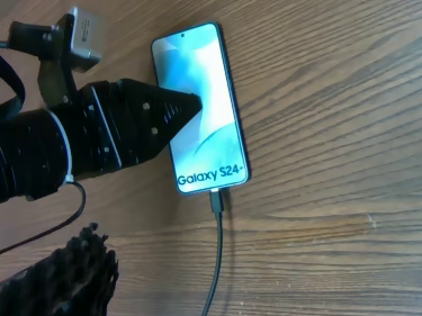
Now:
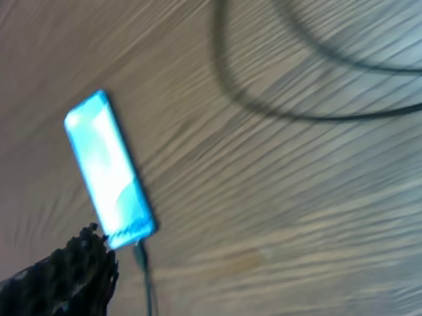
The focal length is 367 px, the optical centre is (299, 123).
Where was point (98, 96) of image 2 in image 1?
[208, 26]
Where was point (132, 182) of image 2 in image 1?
[232, 124]
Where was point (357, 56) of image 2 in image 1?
out of view
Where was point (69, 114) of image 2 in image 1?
[169, 42]
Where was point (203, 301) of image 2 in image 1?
[285, 260]
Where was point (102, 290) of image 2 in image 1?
on the gripper
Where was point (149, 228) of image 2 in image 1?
[240, 174]
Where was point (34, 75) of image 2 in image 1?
out of view
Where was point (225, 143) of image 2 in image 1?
[348, 95]
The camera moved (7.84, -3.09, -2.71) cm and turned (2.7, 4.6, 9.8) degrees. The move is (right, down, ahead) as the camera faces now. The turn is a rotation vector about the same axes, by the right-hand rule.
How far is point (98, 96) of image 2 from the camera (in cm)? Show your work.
Match in image 1: (208, 26)
Lens distortion: small
Without the rotation = (208, 26) rotated by (-2.7, -4.6, -9.8) degrees = (163, 62)
Shift in x = 163 - 98 = 65 px
Pixels from centre = 163 - 299 = -136 px
Depth = (focal length × move right - pixels from centre × move ahead) / shift = (367 × 7.84 - (-136) × (-2.71)) / 65 = (2877.28 - 368.56) / 65 = 2508.72 / 65 = 38.6 cm
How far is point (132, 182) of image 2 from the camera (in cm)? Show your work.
Match in image 1: (232, 124)
Lens distortion: small
Without the rotation = (232, 124) rotated by (-2.7, -4.6, -9.8) degrees = (204, 156)
Shift in x = 204 - 132 = 72 px
Pixels from centre = 204 - 299 = -95 px
Depth = (focal length × move right - pixels from centre × move ahead) / shift = (367 × 7.84 - (-95) × (-2.71)) / 72 = (2877.28 - 257.45) / 72 = 2619.83 / 72 = 36.4 cm
